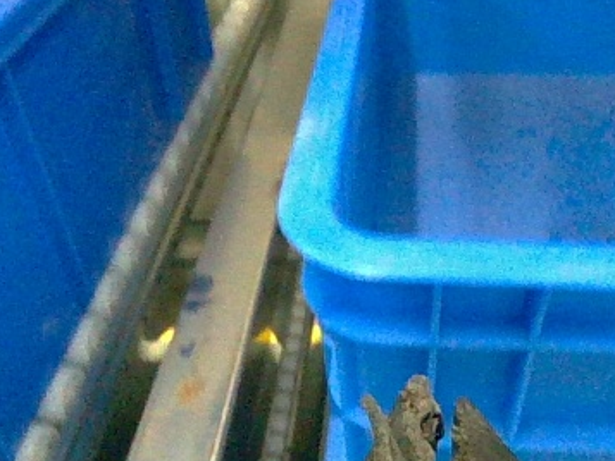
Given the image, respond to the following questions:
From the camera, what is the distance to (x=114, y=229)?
1.497 feet

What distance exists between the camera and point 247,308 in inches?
14.86

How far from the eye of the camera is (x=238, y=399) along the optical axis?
33.8cm

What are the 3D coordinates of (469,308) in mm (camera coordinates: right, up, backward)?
(44, -21, -182)

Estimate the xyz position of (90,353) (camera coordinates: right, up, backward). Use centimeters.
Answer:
(-12.1, -7.0, -39.5)

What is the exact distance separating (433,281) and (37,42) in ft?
0.85

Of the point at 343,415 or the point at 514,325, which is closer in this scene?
the point at 514,325

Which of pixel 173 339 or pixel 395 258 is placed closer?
pixel 395 258

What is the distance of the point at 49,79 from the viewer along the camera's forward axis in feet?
1.18

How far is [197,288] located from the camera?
39.7cm

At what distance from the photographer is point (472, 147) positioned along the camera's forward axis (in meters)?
0.52

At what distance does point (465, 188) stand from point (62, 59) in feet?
0.88

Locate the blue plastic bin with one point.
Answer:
(517, 267)

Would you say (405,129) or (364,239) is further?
(405,129)

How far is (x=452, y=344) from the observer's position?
0.18m

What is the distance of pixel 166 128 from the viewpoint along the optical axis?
0.55 metres

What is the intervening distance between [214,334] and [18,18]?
173 millimetres

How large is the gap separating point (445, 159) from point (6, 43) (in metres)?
0.31
